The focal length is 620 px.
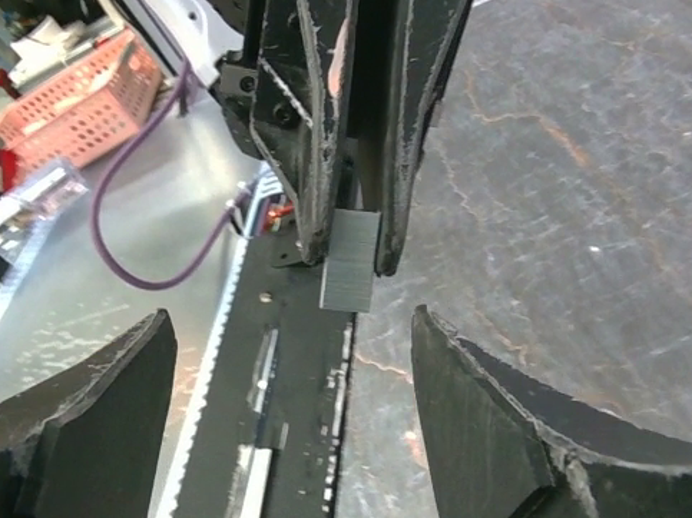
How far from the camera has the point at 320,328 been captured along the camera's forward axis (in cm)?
45.1

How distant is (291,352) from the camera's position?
44.6 centimetres

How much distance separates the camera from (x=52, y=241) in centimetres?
75.3

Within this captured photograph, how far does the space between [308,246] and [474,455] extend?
7.5 centimetres

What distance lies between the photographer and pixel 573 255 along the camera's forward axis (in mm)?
398

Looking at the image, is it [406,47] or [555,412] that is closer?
[555,412]

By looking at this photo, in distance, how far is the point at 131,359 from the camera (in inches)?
4.17

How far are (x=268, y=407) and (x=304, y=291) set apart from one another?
3.94 inches

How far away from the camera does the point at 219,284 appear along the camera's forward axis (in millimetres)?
539

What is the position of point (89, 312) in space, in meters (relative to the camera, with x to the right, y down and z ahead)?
(-0.259, 0.054, 0.607)

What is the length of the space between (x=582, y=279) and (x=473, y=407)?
31.2 cm

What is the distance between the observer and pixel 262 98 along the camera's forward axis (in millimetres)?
202

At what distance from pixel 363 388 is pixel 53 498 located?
33.6 centimetres

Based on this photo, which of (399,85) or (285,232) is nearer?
(399,85)

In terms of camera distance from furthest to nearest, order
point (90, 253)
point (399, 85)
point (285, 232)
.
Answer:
point (90, 253), point (285, 232), point (399, 85)

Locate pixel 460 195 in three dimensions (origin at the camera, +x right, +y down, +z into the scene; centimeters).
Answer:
(8.6, -4.8, 47.9)

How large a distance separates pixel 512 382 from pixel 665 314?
0.286 m

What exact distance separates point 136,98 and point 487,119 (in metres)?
0.525

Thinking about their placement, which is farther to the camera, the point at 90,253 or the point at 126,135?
the point at 126,135

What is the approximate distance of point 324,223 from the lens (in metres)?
0.153

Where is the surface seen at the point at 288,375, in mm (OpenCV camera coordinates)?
(-41, 82, 434)

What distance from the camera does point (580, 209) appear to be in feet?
1.376

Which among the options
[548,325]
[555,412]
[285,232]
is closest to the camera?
[555,412]
